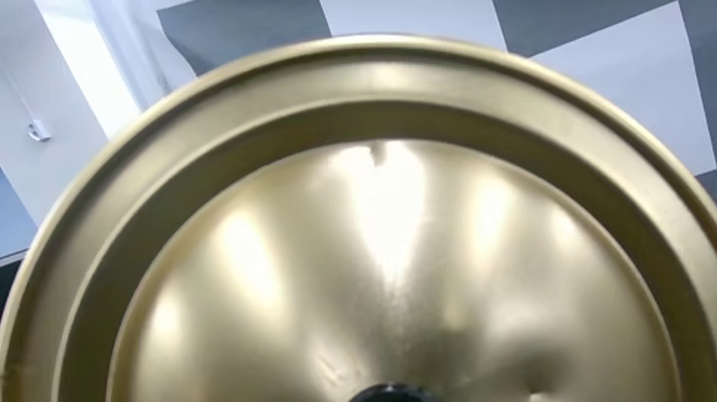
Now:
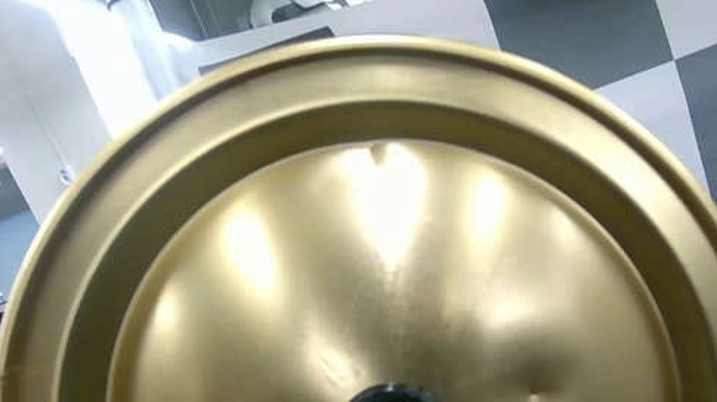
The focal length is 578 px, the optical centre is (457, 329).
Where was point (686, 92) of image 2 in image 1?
[690, 35]
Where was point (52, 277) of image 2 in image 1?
moved
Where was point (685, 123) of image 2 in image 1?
[688, 71]
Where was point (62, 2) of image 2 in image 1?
out of view
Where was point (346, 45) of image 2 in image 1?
moved
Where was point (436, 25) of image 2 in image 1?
out of view
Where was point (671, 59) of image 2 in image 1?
out of view
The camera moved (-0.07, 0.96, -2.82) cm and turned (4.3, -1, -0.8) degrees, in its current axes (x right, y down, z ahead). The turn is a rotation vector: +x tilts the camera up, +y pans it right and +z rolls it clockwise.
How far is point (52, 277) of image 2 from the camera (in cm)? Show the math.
In image 1: it moved, so can't triangulate
Estimated depth ≈ 14.2 cm
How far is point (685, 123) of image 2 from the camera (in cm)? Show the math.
In image 1: (688, 71)
Lens distortion: small
Without the rotation = (688, 71) rotated by (-4.3, 1, 0.8) degrees = (696, 123)
Shift in x = 696 - 685 = 11 px
Pixels from centre = 696 - 457 = 239 px
Depth = (focal length * move right - pixels from centre * move ahead) / shift = (578 * (-0.07) - 239 * (-2.82)) / 11 = (-40.46 - (-673.98)) / 11 = 633.52 / 11 = 57.6 cm
